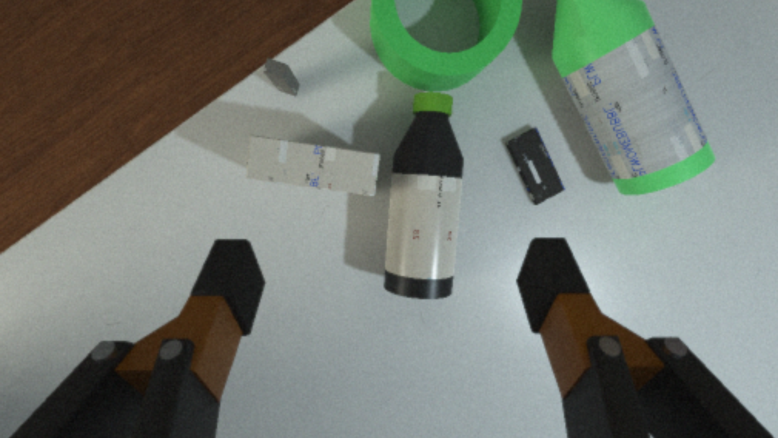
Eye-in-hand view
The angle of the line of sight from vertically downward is 7 deg.
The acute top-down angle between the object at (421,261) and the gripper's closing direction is 85 deg.
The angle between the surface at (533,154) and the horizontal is 0 deg.
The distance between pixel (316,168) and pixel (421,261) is 4 inches.
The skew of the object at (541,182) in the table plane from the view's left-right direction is 62 deg.
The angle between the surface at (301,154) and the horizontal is 0 deg.
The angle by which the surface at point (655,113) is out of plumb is 72 deg.
